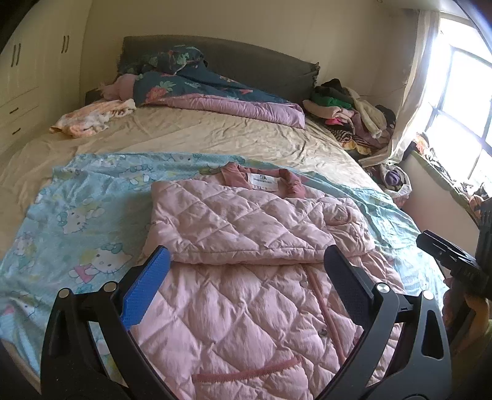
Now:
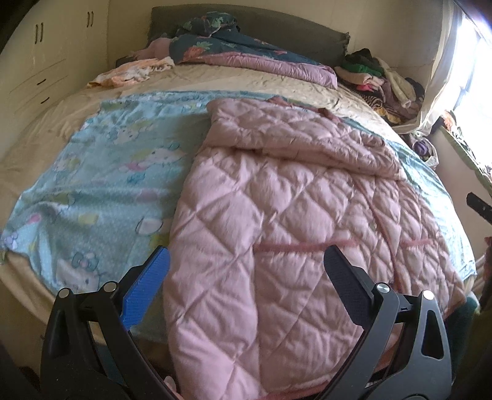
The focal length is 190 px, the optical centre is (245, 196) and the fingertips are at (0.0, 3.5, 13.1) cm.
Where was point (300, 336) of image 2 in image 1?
out of view
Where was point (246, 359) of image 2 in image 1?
out of view
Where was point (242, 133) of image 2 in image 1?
[179, 248]
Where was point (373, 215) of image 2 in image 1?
[325, 319]
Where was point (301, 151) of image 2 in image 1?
[246, 261]
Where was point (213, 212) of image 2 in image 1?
[153, 347]
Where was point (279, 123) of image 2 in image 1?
[222, 225]
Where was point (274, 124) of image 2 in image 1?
[216, 229]
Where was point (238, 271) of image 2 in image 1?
[181, 396]
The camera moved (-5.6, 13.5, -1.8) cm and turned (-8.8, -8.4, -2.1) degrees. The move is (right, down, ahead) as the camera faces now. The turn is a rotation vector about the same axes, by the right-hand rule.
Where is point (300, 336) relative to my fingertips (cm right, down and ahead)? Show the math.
Same point in image 1: out of view, so can't triangulate
Depth by eye ≈ 14.1 cm
Right of the camera ≈ 5.3 cm
Down from the camera ≈ 13.6 cm
From the fingertips = (right, down, depth) − fingertips = (5.3, 13.6, 14.1) − (0.0, 3.5, 13.1) = (5.3, 10.1, 1.0) cm
Between the fingers? no
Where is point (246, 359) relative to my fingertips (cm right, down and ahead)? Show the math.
Same point in image 1: out of view, so can't triangulate
Depth by eye ≈ 12.7 cm
Right of the camera ≈ 0.1 cm
Down from the camera ≈ 15.1 cm
From the fingertips = (right, down, depth) − fingertips = (0.1, 15.1, 12.7) − (0.0, 3.5, 13.1) = (0.1, 11.6, -0.4) cm
Between the fingers? no
